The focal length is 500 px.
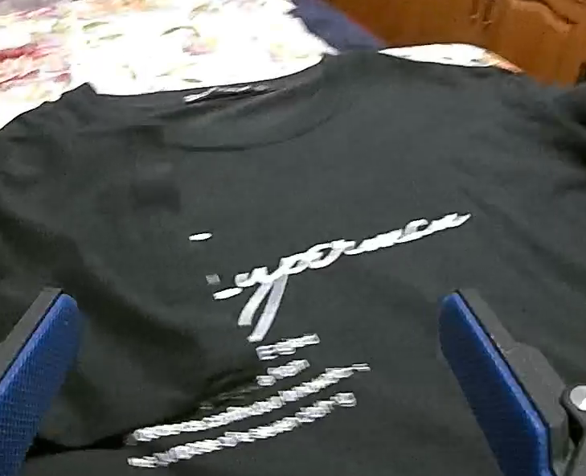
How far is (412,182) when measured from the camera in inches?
11.80

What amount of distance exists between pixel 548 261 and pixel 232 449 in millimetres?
200

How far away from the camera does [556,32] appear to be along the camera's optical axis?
45.13 inches

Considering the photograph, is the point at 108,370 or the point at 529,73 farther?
the point at 529,73

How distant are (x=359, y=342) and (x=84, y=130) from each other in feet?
0.658

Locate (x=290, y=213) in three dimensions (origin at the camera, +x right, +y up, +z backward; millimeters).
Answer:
(-1, 13, -267)

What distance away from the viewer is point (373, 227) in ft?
0.879

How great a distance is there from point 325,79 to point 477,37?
50.18 inches

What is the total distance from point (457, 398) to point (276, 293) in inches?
3.73

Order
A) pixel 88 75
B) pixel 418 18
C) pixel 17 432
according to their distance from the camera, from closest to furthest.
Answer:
pixel 17 432 < pixel 88 75 < pixel 418 18

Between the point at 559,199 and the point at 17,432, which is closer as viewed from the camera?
the point at 17,432

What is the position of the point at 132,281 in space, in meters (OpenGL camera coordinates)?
(-0.072, -0.021, -0.216)

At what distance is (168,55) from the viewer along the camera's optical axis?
0.983 meters

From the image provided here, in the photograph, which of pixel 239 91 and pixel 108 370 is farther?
pixel 239 91

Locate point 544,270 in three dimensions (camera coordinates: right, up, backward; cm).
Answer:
(14.2, -2.2, -25.6)

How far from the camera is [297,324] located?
0.218 m

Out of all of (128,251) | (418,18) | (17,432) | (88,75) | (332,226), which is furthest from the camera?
(418,18)

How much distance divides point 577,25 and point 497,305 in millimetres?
1220

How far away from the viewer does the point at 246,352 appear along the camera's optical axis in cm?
19.7

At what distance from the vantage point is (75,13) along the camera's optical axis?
1.100 m

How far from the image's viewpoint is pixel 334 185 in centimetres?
29.0

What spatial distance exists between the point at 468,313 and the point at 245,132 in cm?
23.7

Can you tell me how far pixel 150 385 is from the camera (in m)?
0.182
